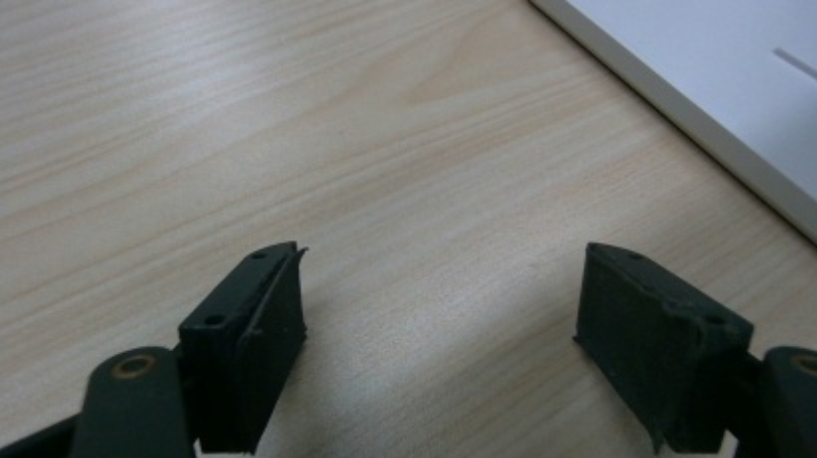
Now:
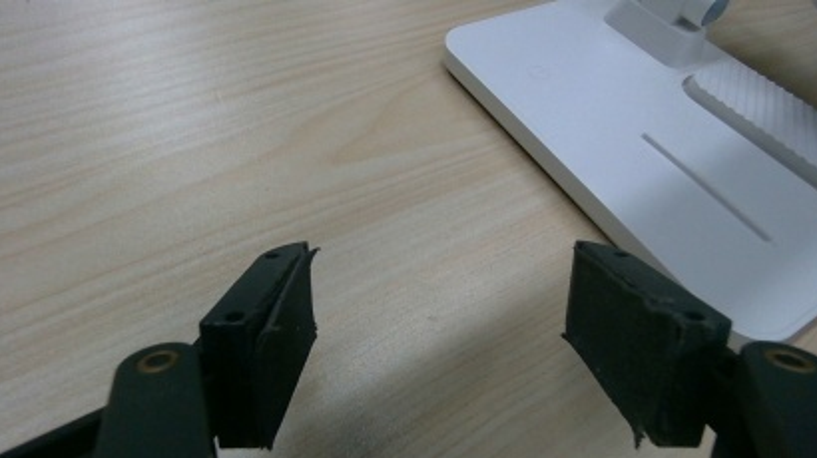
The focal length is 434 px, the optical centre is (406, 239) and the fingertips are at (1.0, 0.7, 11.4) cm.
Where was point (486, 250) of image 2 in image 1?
[588, 190]
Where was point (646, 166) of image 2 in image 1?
[784, 86]
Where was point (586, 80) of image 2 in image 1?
out of view
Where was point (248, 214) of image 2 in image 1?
[321, 160]
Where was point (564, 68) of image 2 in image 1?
out of view
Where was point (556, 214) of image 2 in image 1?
[666, 148]
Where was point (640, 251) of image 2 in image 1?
[778, 186]
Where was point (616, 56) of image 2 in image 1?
out of view
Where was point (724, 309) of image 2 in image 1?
out of view
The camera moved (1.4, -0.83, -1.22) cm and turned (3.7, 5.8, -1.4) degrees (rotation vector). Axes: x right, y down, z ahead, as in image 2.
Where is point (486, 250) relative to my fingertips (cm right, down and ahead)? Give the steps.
In image 1: (588, 190)
Lens distortion: small
With the camera's turn undone = (588, 190) rotated by (-3.7, -5.8, 1.4) degrees = (538, 223)
Parallax in x = 538 - 486 = 52 px
Pixels from centre = 538 - 406 = 132 px
Depth = (focal length × move right - pixels from centre × move ahead) / parallax = (434 × 1.4 - 132 × (-1.22)) / 52 = (607.6 - (-161.04)) / 52 = 768.64 / 52 = 14.8 cm
Right of the camera = (x - centre x) × depth / focal length = (486 - 406) × 14.8 / 434 = 2.7 cm
Down from the camera = (y - centre y) × depth / focal length = (250 - 239) × 14.8 / 434 = 0.4 cm
From the fingertips = (right, down, depth) - fingertips = (2.7, 0.4, 14.8) - (1.0, 0.7, 11.4) = (1.7, -0.3, 3.4) cm
Would closing now pinch that exact spot? no
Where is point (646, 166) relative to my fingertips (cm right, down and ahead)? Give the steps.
In image 1: (784, 86)
Lens distortion: small
With the camera's turn undone = (784, 86) rotated by (-3.7, -5.8, 1.4) degrees = (710, 135)
Parallax in x = 710 - 646 = 64 px
Pixels from centre = 710 - 406 = 304 px
Depth = (focal length × move right - pixels from centre × move ahead) / parallax = (434 × 1.4 - 304 × (-1.22)) / 64 = (607.6 - (-370.88)) / 64 = 978.48 / 64 = 15.3 cm
Right of the camera = (x - centre x) × depth / focal length = (646 - 406) × 15.3 / 434 = 8.5 cm
Down from the camera = (y - centre y) × depth / focal length = (166 - 239) × 15.3 / 434 = -2.6 cm
From the fingertips = (right, down, depth) - fingertips = (8.5, -2.6, 15.3) - (1.0, 0.7, 11.4) = (7.5, -3.3, 3.9) cm
Would closing now pinch that exact spot? no
